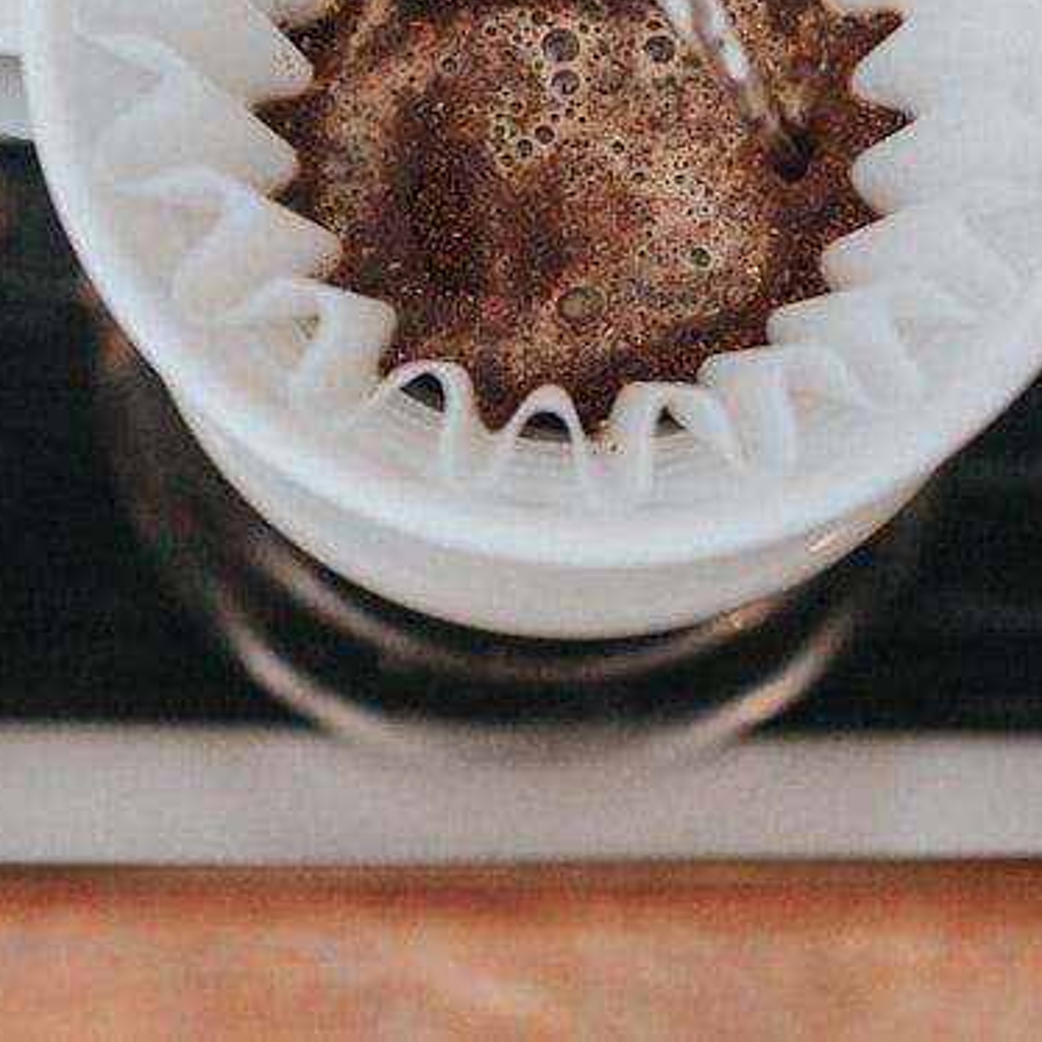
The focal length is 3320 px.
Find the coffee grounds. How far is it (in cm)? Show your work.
Position in the image: (566, 126)
Edges: (305, 26), (845, 232)
Size in pixels = sqrt((845 - 305)**2 + (232 - 26)**2) = 578 px
Actual size ~ 6.2 cm
Distance from the camera = focal length * actual size / size in pixels = 3320 * 6.2 / 578 = 35.6 cm
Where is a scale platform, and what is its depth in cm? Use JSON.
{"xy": [215, 767], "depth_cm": 42.3}
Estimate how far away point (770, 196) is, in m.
0.35
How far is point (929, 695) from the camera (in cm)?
42.9
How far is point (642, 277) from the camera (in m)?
0.35
